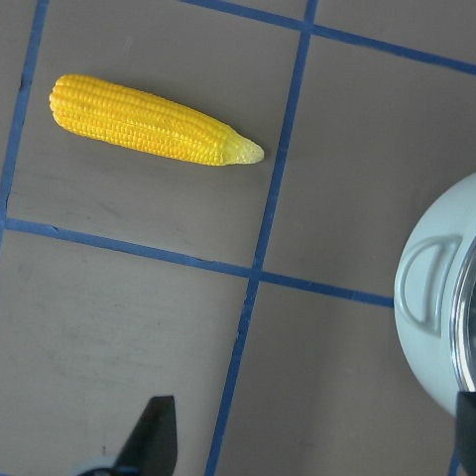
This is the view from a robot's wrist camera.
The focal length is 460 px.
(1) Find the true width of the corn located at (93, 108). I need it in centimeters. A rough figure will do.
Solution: 5 centimeters
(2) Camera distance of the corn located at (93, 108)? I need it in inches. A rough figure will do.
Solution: 15 inches
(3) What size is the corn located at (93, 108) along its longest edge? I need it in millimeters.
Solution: 183 millimeters
